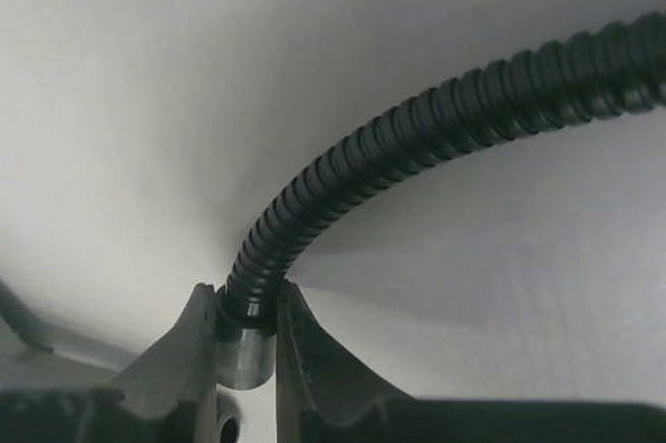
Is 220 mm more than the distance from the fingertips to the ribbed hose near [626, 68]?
Yes.

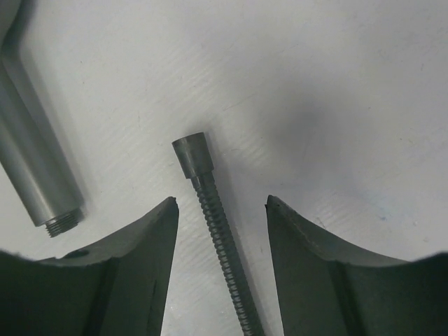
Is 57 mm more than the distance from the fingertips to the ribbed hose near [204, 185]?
Yes.

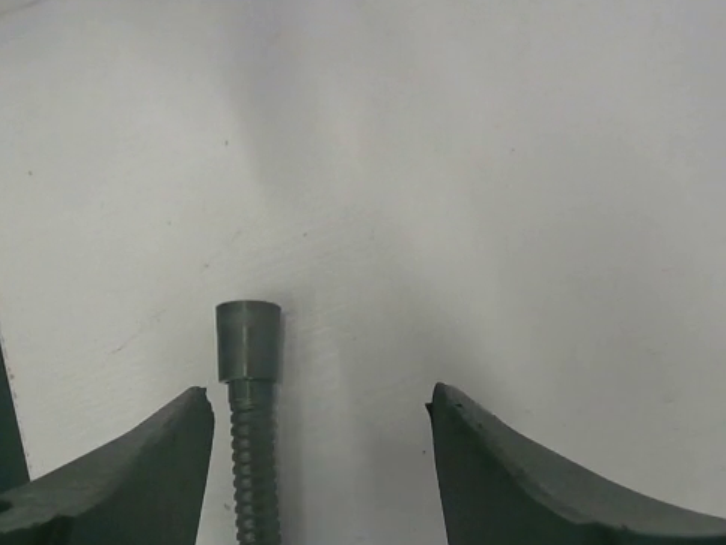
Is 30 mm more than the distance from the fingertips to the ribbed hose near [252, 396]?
No.

